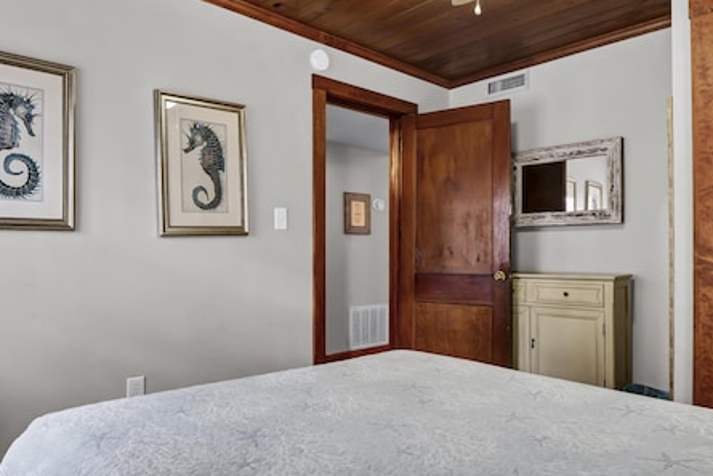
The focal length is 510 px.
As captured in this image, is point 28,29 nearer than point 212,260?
Yes

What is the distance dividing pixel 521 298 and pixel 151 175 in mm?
2433

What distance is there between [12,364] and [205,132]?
1.40 meters

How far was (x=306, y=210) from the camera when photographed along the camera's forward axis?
3142mm

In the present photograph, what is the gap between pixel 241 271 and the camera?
2806 mm

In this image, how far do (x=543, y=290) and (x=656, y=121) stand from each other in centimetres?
124

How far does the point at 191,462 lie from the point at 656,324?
10.3ft

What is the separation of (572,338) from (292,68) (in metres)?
2.40

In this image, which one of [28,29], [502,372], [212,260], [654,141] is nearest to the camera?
[502,372]

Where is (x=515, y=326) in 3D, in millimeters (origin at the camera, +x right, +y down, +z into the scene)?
(1069, 602, 3488)

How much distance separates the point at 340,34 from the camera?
3.32 metres

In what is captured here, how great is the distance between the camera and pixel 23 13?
7.02 feet

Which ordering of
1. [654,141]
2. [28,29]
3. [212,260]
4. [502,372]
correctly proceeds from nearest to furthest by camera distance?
1. [502,372]
2. [28,29]
3. [212,260]
4. [654,141]

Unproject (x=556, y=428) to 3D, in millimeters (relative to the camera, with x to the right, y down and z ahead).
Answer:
(433, 415, 1111)

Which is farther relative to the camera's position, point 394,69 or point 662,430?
point 394,69

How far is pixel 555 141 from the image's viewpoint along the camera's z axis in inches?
146

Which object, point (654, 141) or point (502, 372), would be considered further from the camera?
point (654, 141)

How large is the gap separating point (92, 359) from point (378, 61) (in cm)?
264

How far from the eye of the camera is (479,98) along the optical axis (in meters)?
4.15

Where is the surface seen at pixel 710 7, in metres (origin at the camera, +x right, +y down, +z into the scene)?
(1.56, -1.01, 2.37)

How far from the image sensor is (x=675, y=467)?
35.8 inches

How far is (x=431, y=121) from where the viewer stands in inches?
151

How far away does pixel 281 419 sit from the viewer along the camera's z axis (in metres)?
1.18
